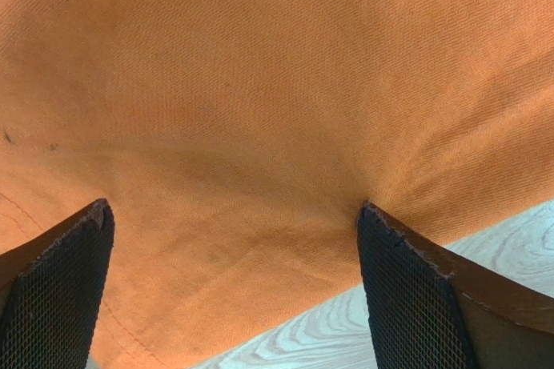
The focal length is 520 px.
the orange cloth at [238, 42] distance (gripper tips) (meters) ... 0.05
